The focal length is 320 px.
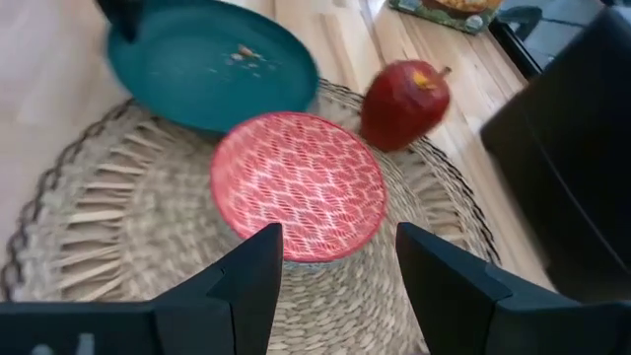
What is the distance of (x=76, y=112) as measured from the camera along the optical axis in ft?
0.917

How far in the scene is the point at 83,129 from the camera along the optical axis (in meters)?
0.270

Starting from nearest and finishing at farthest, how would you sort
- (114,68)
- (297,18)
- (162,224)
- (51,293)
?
(51,293)
(162,224)
(114,68)
(297,18)

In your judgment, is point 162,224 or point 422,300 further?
point 162,224

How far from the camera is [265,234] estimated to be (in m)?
0.093

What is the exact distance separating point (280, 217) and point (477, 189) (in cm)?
23.4

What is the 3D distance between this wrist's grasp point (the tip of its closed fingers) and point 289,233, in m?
0.092

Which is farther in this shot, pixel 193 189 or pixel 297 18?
pixel 297 18

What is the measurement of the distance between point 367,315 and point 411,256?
161 millimetres

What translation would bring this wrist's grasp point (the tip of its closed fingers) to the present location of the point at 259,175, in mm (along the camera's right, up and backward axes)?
(-48, 22, -110)

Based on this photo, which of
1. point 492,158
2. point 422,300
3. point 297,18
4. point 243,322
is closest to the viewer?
point 243,322

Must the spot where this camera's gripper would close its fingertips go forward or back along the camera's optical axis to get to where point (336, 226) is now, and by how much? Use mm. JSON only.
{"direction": "forward", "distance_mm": 96}

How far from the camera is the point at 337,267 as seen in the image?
0.247 m

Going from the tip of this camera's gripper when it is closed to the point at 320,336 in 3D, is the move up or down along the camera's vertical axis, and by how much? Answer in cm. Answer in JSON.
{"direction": "down", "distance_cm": 8.8}

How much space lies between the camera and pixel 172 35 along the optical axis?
1.065ft

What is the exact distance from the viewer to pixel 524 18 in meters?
0.551

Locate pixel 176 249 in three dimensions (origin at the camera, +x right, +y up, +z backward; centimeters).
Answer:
(-9.9, -5.0, -22.8)

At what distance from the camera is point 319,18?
0.462 metres

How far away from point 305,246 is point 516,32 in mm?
599

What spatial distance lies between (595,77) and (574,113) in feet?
0.101

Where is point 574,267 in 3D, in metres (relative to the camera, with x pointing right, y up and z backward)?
(0.216, -0.073, -0.263)

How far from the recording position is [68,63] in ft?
1.017

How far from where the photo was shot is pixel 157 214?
23.9 centimetres

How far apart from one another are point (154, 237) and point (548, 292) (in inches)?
9.21

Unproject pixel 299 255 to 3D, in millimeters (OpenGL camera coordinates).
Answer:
(-9, -44, -187)

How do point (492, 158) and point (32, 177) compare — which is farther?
point (492, 158)

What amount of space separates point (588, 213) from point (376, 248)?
0.169 m
